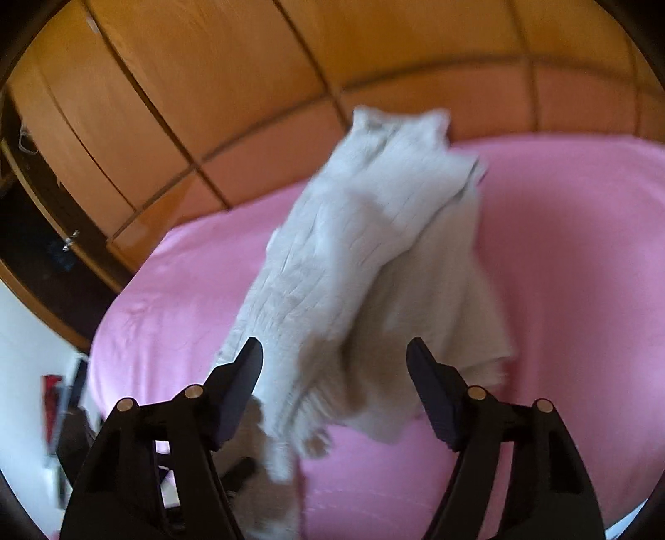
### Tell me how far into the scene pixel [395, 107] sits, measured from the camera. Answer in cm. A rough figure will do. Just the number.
39

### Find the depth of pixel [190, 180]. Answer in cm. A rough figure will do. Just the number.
59

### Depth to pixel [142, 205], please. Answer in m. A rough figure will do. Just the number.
0.68

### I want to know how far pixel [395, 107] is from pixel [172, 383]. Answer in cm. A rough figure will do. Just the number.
60

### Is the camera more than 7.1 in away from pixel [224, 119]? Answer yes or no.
Yes

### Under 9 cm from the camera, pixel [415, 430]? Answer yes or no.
No

